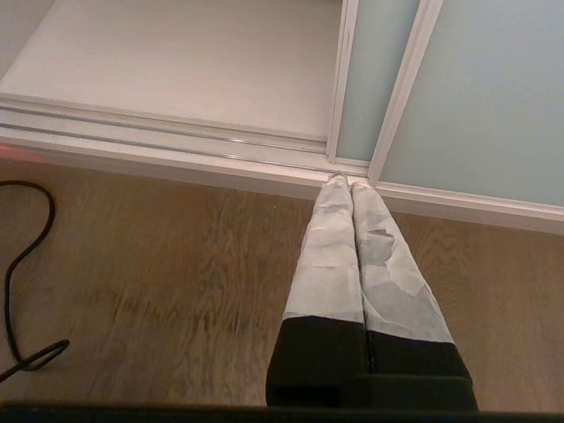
The spot at (325, 90) appears at a camera distance of 32.8 inches.
Comparing the spot at (16, 142) and the spot at (178, 368), the smaller distance from the camera belongs to the spot at (178, 368).
In camera coordinates, the spot at (496, 168) has a depth of 24.8 inches.
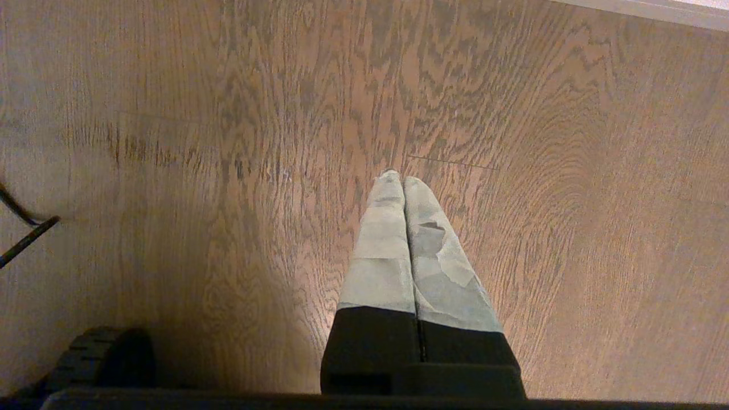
The spot at (187, 156) appears at a camera distance of 20.0 inches.
In camera coordinates, the spot at (592, 183) has a depth of 20.9 inches.
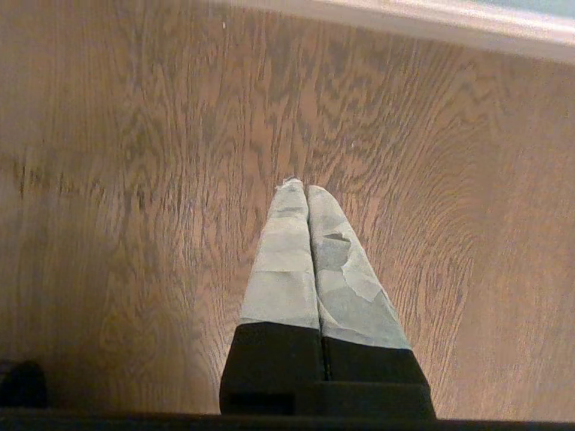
The spot at (50, 110) appears at a camera distance of 20.2 inches.
In camera coordinates, the spot at (524, 206) has a depth of 23.2 inches.
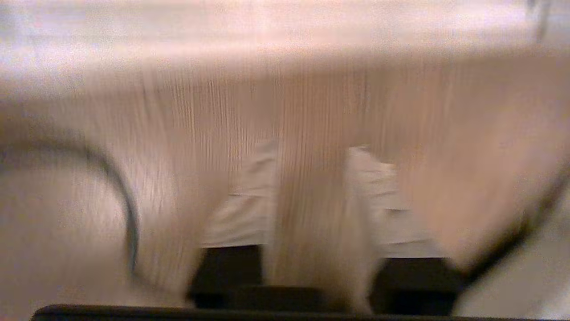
The spot at (200, 194) appears at a camera distance of 14.7 inches.
In camera coordinates, the spot at (199, 125) has a depth of 13.0 inches.
